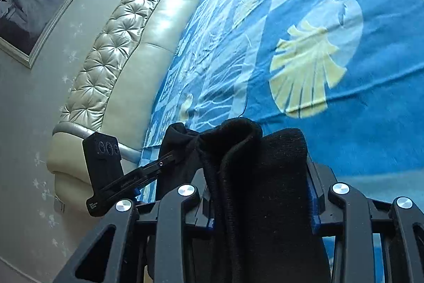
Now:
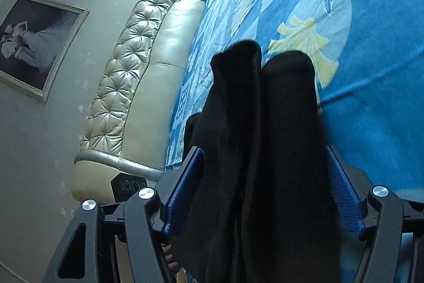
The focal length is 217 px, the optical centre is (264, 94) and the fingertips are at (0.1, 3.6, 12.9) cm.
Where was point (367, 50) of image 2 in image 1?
[372, 62]
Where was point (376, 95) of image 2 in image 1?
[376, 97]
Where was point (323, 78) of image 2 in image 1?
[330, 79]
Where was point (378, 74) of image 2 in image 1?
[378, 82]
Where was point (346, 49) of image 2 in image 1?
[354, 58]
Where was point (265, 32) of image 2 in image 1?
[273, 31]
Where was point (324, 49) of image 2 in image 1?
[334, 55]
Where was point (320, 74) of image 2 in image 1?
[328, 75]
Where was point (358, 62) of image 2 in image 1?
[363, 70]
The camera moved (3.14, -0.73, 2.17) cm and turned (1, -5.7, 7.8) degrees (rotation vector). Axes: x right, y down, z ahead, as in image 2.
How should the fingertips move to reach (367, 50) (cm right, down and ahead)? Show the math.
Same point in image 1: (372, 62)
Lens distortion: too large to triangulate
Depth ≈ 12.9 cm
Right of the camera ≈ 6.7 cm
Down from the camera ≈ -2.9 cm
From the fingertips = (right, down, depth) − fingertips = (6.7, -2.9, 12.9) − (0.1, 3.6, 12.9) = (6.6, -6.5, 0.0) cm
Between the fingers? no
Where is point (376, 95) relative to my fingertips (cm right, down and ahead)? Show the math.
Same point in image 1: (376, 97)
Lens distortion: too large to triangulate
Depth ≈ 11.4 cm
Right of the camera ≈ 6.5 cm
Down from the camera ≈ 0.0 cm
From the fingertips = (right, down, depth) − fingertips = (6.5, 0.0, 11.4) − (0.1, 3.6, 12.9) = (6.4, -3.6, -1.5) cm
Between the fingers? no
